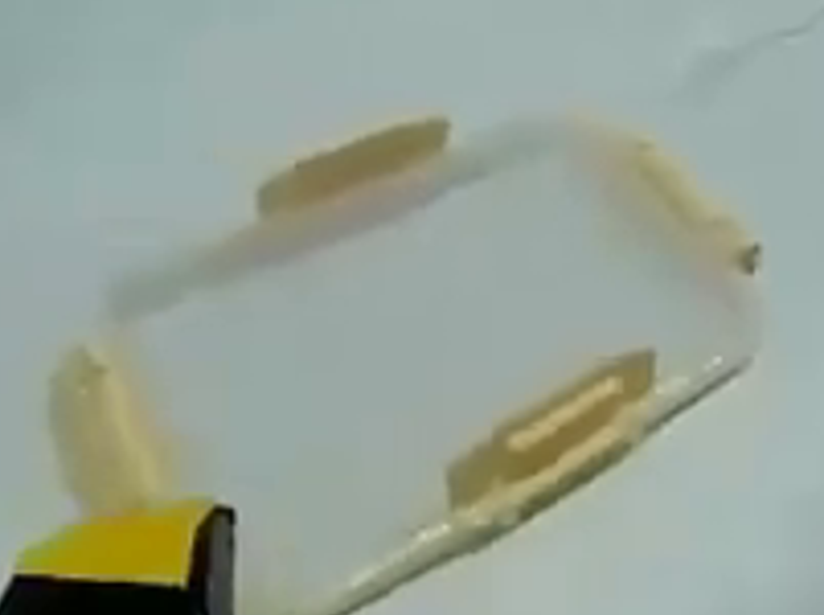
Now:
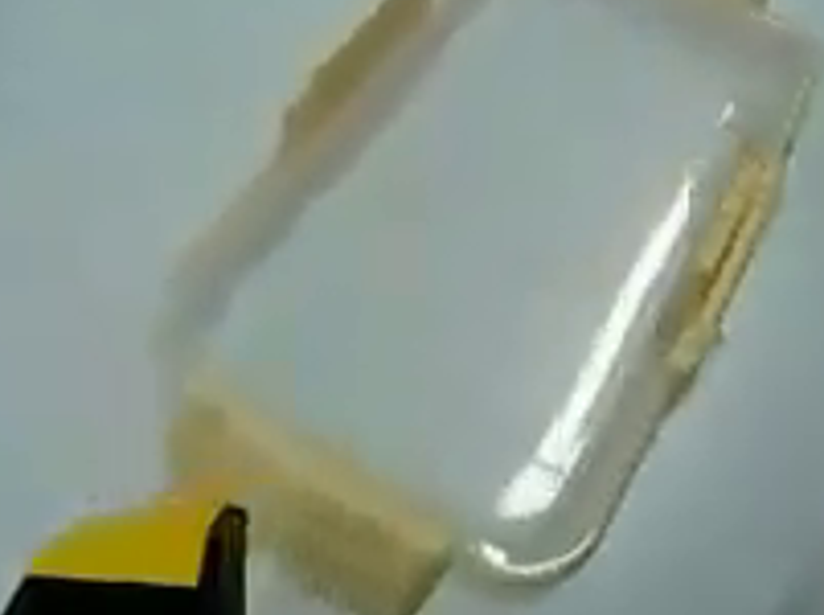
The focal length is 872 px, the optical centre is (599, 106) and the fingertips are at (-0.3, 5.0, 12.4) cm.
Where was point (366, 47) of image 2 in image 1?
[359, 162]
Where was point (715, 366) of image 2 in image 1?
[513, 542]
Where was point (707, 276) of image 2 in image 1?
[521, 462]
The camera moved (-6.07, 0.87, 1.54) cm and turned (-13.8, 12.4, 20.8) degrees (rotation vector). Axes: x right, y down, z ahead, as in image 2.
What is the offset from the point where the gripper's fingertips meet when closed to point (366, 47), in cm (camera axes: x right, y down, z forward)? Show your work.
Same point in image 1: (359, 162)
Lens distortion: small
Without the rotation = (359, 162) rotated by (13.8, -12.4, -20.8) degrees = (143, 76)
Shift in x = 143 - 366 = -223 px
Pixels from centre = 143 - 599 = -456 px
Depth = (focal length × move right - pixels from centre × move ahead) / shift = (872 × (-6.07) - (-456) × 1.54) / (-223) = (-5293.04 - (-702.24)) / (-223) = -4590.8 / (-223) = 20.6 cm
Right of the camera = (x - centre x) × depth / focal length = (366 - 599) × 20.6 / 872 = -5.5 cm
Down from the camera = (y - centre y) × depth / focal length = (47 - 106) × 20.6 / 872 = -1.4 cm
Offset = (right, down, depth) - fingertips = (-5.5, -1.4, 20.6) - (-0.3, 5.0, 12.4) = (-5.2, -6.4, 8.2) cm
Between the fingers? no
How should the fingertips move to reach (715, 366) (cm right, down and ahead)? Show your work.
Same point in image 1: (513, 542)
Lens distortion: noticeable, but triangulation still works here
Without the rotation = (513, 542) rotated by (13.8, -12.4, -20.8) degrees = (453, 349)
Shift in x = 453 - 715 = -262 px
Pixels from centre = 453 - 599 = -146 px
Depth = (focal length × move right - pixels from centre × move ahead) / shift = (872 × (-6.07) - (-146) × 1.54) / (-262) = (-5293.04 - (-224.84)) / (-262) = -5068.2 / (-262) = 19.3 cm
Right of the camera ≈ 2.7 cm
Down from the camera ≈ 6.0 cm
Offset = (right, down, depth) - fingertips = (2.7, 6.0, 19.3) - (-0.3, 5.0, 12.4) = (3.0, 1.0, 6.9) cm
Between the fingers? no
